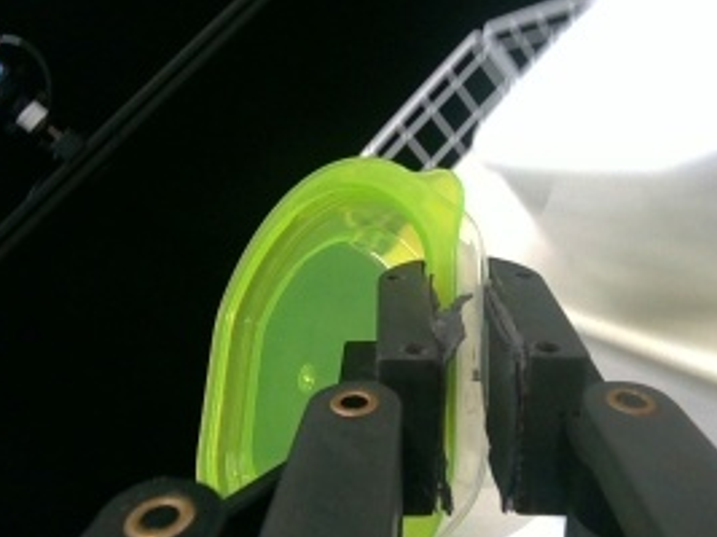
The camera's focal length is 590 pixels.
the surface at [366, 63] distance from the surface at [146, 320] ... 65.6 centimeters
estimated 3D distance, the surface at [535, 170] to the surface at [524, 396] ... 12.3 centimeters
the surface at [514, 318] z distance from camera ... 8.8 centimeters
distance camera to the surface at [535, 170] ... 18.5 centimeters
